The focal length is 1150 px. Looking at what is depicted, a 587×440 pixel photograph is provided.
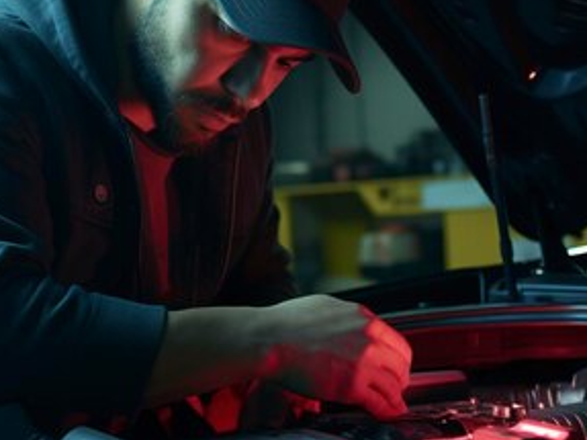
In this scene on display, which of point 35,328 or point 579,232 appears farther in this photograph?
point 579,232

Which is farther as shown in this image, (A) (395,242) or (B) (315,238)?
(B) (315,238)

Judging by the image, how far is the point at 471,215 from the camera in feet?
17.6

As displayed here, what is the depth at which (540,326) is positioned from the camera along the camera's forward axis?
1.54 m

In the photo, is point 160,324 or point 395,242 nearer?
point 160,324

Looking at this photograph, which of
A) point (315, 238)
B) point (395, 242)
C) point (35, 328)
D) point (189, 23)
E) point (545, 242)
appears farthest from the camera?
point (315, 238)

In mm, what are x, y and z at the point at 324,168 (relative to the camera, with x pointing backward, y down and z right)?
(-6548, -292, 175)

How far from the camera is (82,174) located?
4.60 feet

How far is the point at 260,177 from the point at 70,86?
43 centimetres

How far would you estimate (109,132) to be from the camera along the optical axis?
1434 millimetres

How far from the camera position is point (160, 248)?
1.60 meters

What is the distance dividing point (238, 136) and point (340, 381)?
565 mm

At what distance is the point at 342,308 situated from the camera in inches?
50.1

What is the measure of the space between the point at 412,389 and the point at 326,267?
558 centimetres

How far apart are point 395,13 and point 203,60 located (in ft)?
1.13

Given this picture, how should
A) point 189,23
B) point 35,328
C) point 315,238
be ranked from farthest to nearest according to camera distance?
point 315,238, point 189,23, point 35,328

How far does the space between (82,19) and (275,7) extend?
0.29 metres

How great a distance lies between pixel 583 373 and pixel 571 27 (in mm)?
451

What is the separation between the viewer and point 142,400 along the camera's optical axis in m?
1.16

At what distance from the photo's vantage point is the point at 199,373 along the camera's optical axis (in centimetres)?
117

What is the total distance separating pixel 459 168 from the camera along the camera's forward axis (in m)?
6.24

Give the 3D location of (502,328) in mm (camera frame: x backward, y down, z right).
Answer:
(-1560, 147, 284)

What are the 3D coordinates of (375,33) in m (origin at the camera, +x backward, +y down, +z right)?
(-1.67, -0.27, 0.12)
